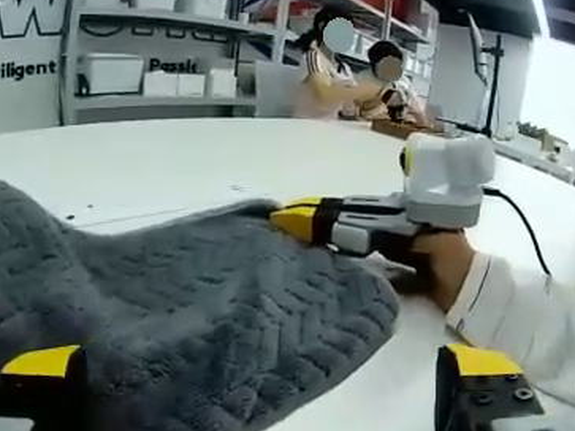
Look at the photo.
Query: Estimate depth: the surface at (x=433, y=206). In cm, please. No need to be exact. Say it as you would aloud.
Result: Twenty-four centimetres.
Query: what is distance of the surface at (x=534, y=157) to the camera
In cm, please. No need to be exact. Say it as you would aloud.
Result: Two hundred twenty-four centimetres.
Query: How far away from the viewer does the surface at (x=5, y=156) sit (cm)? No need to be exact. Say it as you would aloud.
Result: Forty-six centimetres.
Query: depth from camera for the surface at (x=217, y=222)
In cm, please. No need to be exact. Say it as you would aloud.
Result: Twenty-nine centimetres.
